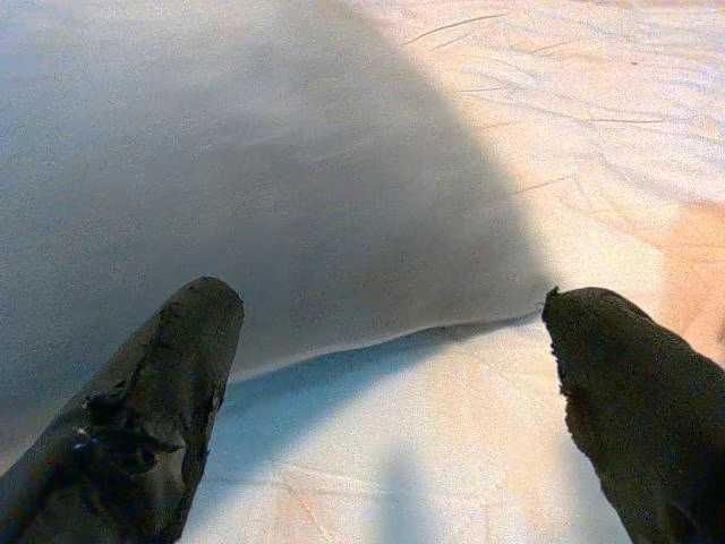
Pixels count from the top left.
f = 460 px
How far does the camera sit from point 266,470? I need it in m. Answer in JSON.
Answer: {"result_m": 0.226}
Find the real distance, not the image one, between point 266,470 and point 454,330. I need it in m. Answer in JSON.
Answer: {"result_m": 0.118}
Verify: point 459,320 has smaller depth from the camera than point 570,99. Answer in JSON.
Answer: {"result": true}
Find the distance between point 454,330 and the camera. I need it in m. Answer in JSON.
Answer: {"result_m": 0.241}
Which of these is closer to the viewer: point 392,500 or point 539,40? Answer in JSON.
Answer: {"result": "point 392,500"}
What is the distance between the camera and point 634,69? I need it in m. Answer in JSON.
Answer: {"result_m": 0.352}
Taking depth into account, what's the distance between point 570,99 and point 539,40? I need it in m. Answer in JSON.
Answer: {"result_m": 0.104}
